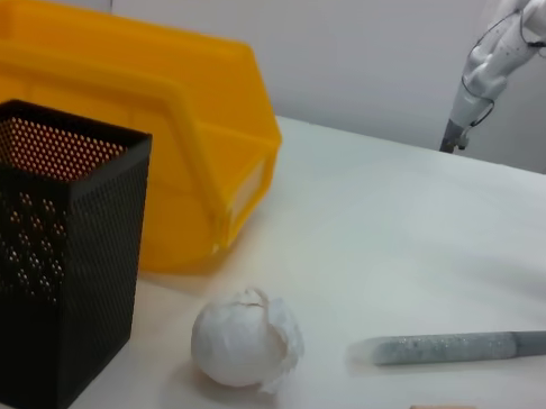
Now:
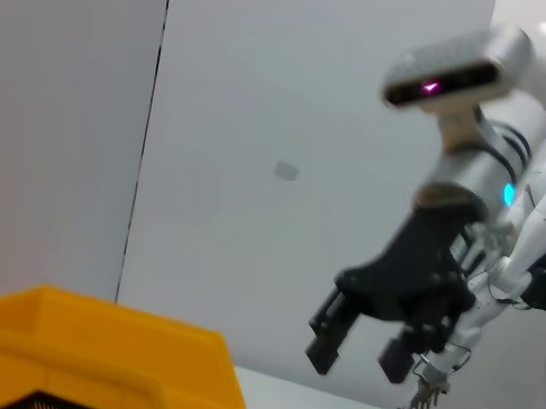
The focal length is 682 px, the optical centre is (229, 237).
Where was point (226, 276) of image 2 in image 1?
[239, 2]
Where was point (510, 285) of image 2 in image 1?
[544, 26]
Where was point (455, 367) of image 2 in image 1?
[473, 124]
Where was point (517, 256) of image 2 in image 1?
out of view
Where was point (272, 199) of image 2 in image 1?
out of view
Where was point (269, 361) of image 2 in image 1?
[292, 104]
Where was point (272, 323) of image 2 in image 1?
[296, 57]
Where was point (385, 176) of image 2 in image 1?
out of view
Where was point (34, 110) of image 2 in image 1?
out of view
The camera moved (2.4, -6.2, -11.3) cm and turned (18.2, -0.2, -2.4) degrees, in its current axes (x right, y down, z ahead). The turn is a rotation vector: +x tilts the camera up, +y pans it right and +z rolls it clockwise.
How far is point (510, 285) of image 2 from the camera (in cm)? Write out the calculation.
In image 1: (544, 26)
Lens distortion: small
With the camera's turn undone = (544, 26) rotated by (-18.2, 0.2, 2.4) degrees = (537, 262)
Disparity in x = 537 - 510 = 27 px
Pixels from centre = 537 - 229 = 308 px
Depth = (focal length × move right - pixels from centre × move ahead) / disparity = (682 × 2.4 - 308 × (-11.3)) / 27 = (1636.8 - (-3480.4)) / 27 = 5117.2 / 27 = 189.5 cm
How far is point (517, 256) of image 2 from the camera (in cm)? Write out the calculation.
In image 1: out of view, so can't triangulate
Depth by eye ≈ 190.6 cm
